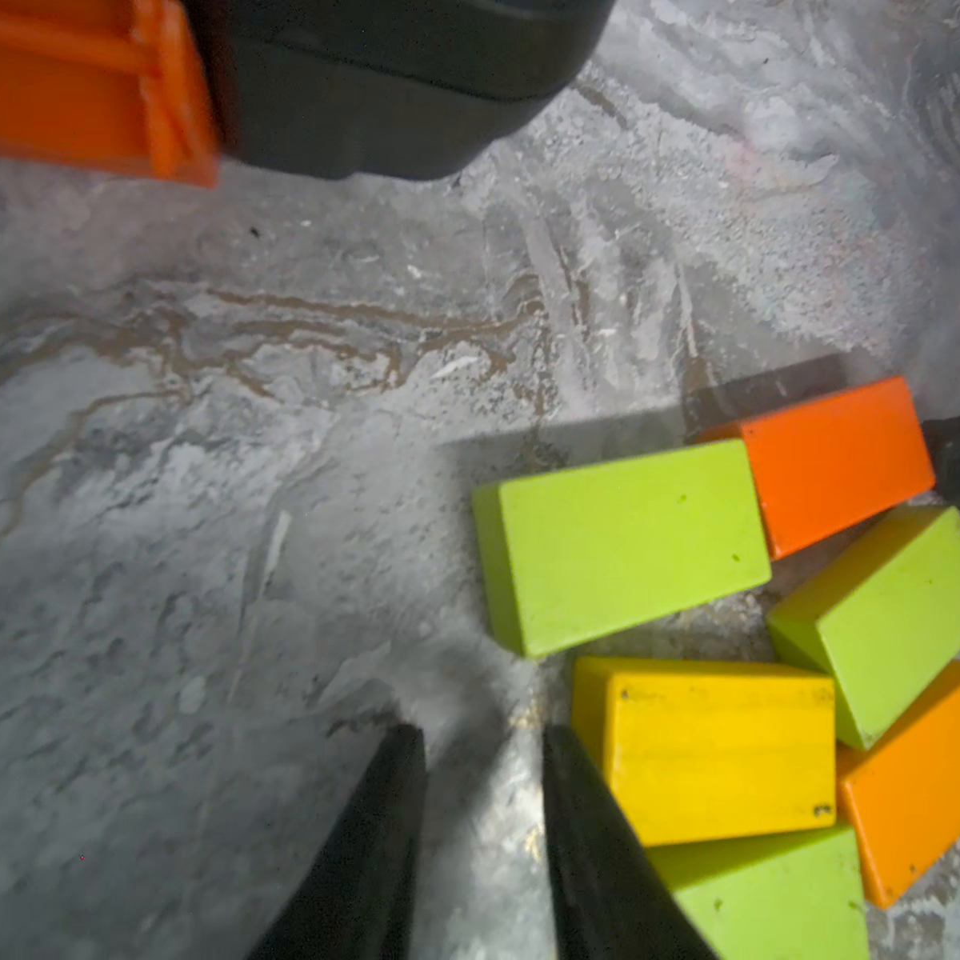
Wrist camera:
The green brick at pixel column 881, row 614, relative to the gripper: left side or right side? right
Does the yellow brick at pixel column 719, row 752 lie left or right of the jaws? right
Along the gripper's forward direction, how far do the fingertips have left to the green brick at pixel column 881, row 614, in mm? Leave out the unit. 30
